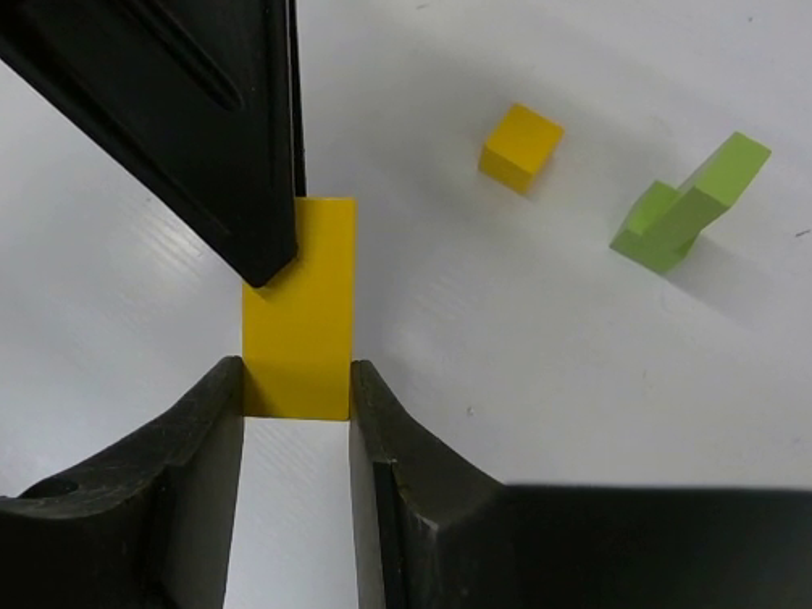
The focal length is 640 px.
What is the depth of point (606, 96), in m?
0.295
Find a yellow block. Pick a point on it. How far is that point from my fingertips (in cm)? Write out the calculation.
Where the fingertips would meet: pixel (295, 374), depth ≈ 14.9 cm
Yellow block: pixel (297, 320), depth ≈ 14.2 cm
Ahead = object depth − fingertip depth = 14.2 − 14.9 = -0.7 cm
Right of the fingertips ≈ 0.1 cm
Down from the fingertips ≈ -1.3 cm
Straight-line distance = √(ahead² + right² + down²) = √((-0.7)² + 0.1² + (-1.3)²) = 1.5 cm
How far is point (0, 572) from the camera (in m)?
0.044
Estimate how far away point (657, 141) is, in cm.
28.7
